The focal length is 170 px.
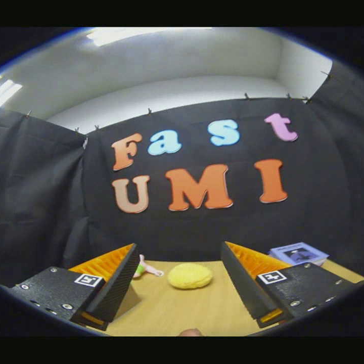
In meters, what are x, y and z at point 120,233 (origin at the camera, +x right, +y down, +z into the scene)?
(-0.390, 0.370, 0.952)

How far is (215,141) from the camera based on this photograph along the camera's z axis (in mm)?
885

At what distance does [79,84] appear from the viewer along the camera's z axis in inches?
47.47

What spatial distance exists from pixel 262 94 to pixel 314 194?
1140 mm

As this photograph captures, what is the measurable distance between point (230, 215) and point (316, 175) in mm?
569

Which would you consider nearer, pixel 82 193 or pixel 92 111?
pixel 82 193

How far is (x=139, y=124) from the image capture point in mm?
1041

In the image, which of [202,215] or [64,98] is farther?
[64,98]

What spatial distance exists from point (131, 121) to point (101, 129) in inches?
11.41

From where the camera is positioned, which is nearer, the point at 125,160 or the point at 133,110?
the point at 125,160

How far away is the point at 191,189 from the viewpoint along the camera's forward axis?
2.858ft

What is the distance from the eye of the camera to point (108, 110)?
1.362 meters

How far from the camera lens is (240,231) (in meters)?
0.768

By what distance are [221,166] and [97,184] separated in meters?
0.839

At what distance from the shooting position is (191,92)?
1.300 meters

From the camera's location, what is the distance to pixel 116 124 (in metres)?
1.110

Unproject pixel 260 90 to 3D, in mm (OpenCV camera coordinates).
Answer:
(749, -1014, 1217)
